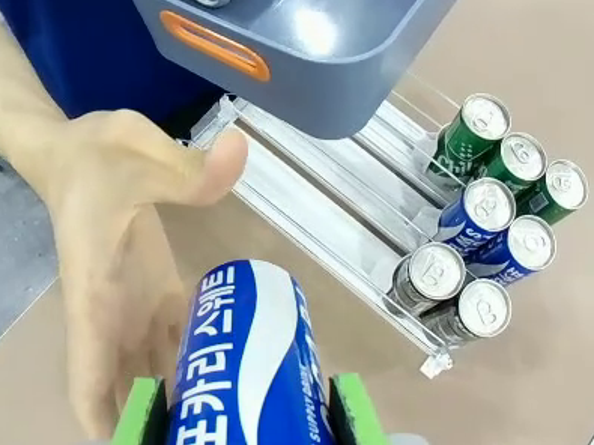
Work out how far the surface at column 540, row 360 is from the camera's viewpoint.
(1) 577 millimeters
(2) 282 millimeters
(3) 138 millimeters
(1) 577 millimeters

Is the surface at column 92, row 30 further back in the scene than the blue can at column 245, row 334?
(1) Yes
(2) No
(1) Yes

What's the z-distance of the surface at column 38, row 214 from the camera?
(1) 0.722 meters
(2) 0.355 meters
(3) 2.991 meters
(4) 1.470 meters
(4) 1.470 meters

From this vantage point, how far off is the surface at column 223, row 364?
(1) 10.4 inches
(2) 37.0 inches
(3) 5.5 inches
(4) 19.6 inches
(3) 5.5 inches

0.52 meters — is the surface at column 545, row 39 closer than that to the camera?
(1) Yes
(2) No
(2) No

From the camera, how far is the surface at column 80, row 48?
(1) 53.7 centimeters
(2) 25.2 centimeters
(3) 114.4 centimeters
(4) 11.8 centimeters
(1) 53.7 centimeters

